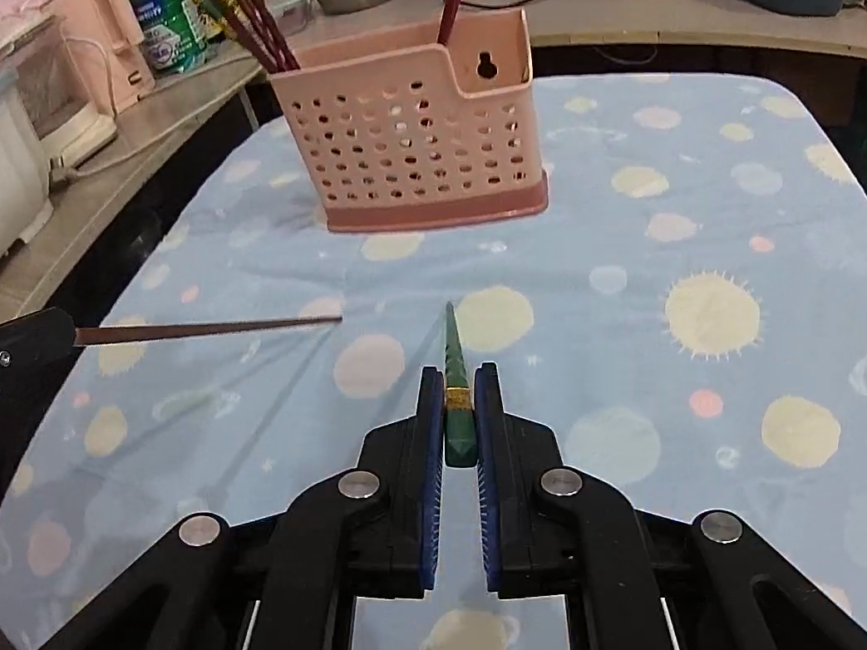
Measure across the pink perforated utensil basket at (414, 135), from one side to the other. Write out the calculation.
True size ≈ 15.9 cm
Edge pixels: (394, 27), (427, 227)
Apparent size = √((427 - 394)² + (227 - 27)²) = 203 px
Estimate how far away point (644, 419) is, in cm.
25.1
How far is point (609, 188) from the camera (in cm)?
39.9
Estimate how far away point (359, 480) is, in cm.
7.7
